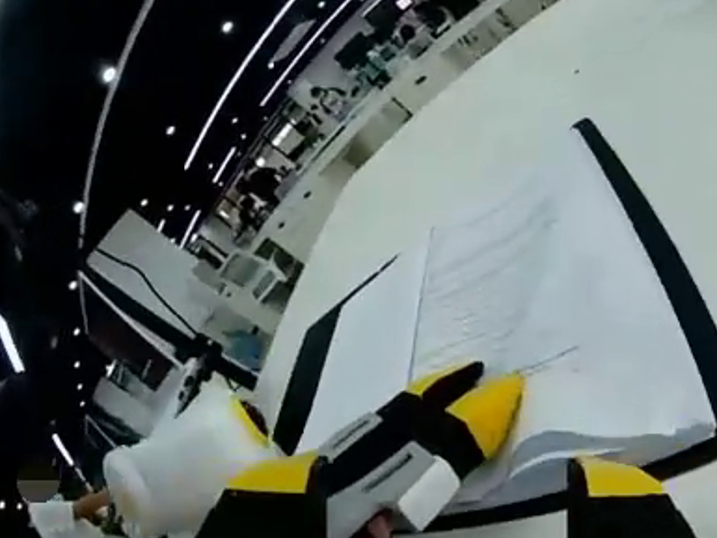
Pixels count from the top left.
If you measured from the camera, would the spot at column 595, row 19 or the spot at column 533, row 531 be closer?

The spot at column 533, row 531.

is the spot at column 706, row 125 nearer to camera compared to the spot at column 181, row 233
Return a boolean.

True

Tell me whether the spot at column 401, row 194 is closer to the camera than the spot at column 172, row 228. Return a boolean.

True

Estimate the distance from the camera to the spot at column 591, row 362.

15.5 cm.

